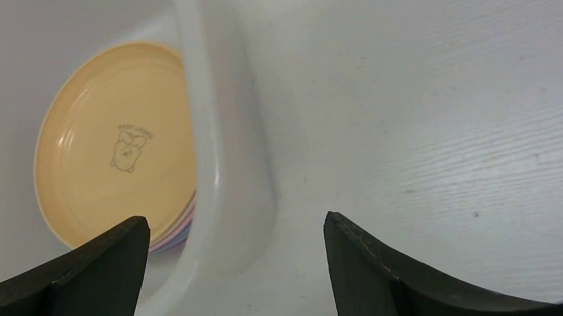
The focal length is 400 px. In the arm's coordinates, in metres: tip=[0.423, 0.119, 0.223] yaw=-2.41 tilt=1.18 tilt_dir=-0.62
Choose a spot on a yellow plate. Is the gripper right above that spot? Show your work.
Yellow plate: at (114, 161)
Going straight down, the gripper lands at: (360, 247)
Error right in the picture ~ -0.212 m
Error up in the picture ~ 0.087 m
Picture right, in the arm's axes = (cos(yaw), sin(yaw)) = (cos(-2.41), sin(-2.41)) = (-0.744, -0.668)
Picture up, in the arm's axes = (-sin(yaw), cos(yaw)) = (0.668, -0.744)
Move = error right * picture right + error up * picture up = -0.212 * (-0.744, -0.668) + 0.087 * (0.668, -0.744) = (0.216, 0.077) m
New position = tip + move = (0.423, 0.119) + (0.216, 0.077) = (0.639, 0.196) m
Length of the move = sqrt(0.216**2 + 0.077**2) = 0.229 m
Lined up (within 0.02 m)? 0.229 >= 0.02, so no
